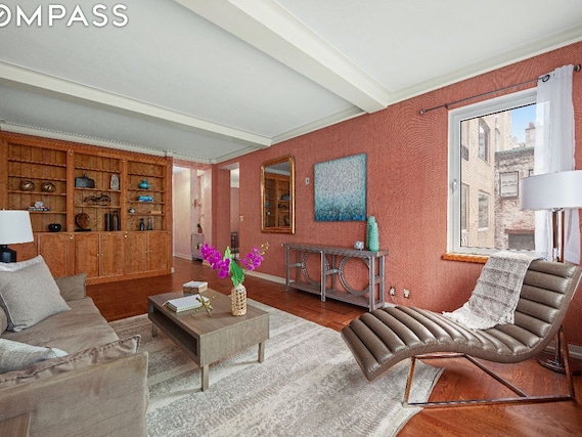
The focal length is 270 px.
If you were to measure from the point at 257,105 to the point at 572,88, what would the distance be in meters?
3.00

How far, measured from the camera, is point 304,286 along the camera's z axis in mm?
4047

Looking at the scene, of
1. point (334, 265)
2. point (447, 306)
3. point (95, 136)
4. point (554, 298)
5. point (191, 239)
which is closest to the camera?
point (554, 298)

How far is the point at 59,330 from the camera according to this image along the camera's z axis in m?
1.69

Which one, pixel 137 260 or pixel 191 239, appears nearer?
pixel 137 260

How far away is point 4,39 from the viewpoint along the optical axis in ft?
7.05

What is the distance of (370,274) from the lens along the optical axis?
312cm

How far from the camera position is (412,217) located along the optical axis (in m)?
3.13

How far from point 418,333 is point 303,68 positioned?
7.44 feet

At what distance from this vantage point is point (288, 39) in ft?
6.75

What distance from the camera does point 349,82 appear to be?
2653 millimetres

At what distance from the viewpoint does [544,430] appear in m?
1.45

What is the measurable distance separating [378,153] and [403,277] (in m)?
1.55

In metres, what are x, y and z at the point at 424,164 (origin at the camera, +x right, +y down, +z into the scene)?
(1.47, -0.60, 3.02)

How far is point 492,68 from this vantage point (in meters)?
2.57

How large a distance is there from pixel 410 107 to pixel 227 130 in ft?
8.66

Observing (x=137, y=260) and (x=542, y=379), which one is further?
(x=137, y=260)

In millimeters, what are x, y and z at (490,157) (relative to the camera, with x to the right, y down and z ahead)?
(2012, -620, 2788)

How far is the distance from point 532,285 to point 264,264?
3884 mm

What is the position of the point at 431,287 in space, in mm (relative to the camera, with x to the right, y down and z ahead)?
(1517, 743, 2982)

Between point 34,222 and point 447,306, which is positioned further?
point 34,222

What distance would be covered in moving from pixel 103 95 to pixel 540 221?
449 cm

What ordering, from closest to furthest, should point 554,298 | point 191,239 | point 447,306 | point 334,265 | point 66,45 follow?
point 554,298
point 66,45
point 447,306
point 334,265
point 191,239
